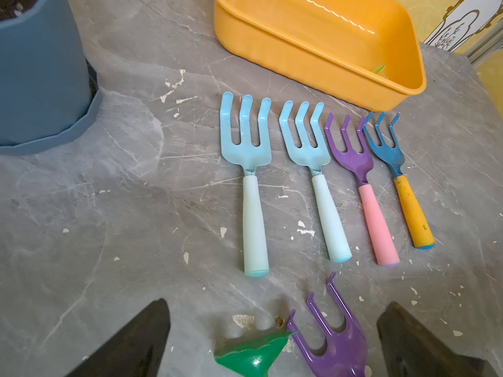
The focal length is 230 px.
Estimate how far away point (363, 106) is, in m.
0.389
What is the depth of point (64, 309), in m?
0.184
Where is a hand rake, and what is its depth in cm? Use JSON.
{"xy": [245, 154], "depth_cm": 28.4}
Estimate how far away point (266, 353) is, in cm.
19.8
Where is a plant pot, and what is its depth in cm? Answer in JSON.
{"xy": [22, 100], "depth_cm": 16.5}
